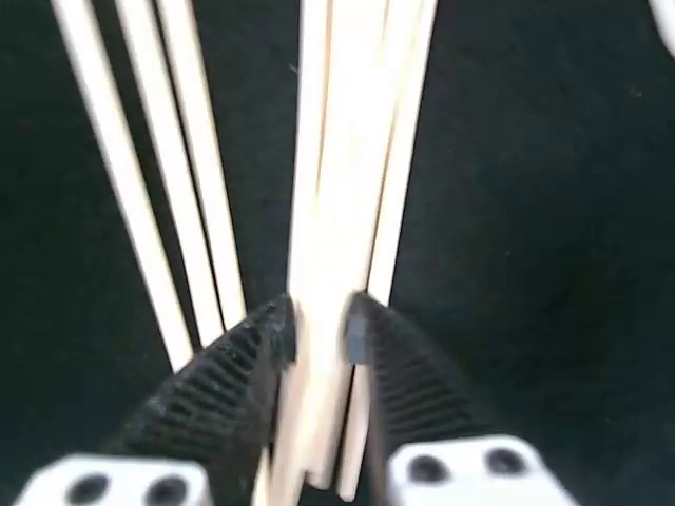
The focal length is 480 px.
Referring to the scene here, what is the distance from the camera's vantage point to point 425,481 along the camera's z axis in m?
0.07

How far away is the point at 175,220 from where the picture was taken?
12.2 centimetres

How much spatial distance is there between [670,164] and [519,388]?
75 millimetres

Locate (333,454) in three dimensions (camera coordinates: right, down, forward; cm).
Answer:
(0.1, 6.0, 13.8)

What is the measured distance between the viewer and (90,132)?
116 mm

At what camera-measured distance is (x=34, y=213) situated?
11.8 centimetres

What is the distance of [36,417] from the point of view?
0.13 meters

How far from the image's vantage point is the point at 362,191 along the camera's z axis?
0.407ft

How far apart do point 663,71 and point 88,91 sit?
5.72 inches

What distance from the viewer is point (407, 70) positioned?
11.7 centimetres

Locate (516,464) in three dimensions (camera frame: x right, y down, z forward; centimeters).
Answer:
(2.9, 3.4, 7.6)

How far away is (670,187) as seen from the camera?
0.432 ft

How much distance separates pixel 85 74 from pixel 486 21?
0.319 ft

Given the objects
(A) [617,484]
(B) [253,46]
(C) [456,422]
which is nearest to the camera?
(C) [456,422]

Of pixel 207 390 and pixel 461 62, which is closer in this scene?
pixel 207 390

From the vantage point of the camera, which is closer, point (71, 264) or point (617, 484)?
point (71, 264)

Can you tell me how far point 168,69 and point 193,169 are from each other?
0.079 ft

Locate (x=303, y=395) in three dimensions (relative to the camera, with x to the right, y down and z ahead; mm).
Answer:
(-8, 41, 132)

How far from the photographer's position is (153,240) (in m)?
0.12

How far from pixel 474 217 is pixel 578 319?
44 millimetres

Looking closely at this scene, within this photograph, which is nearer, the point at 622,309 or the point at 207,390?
the point at 207,390

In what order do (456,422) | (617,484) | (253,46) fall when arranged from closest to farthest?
(456,422)
(253,46)
(617,484)

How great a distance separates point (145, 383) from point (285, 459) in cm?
4.5
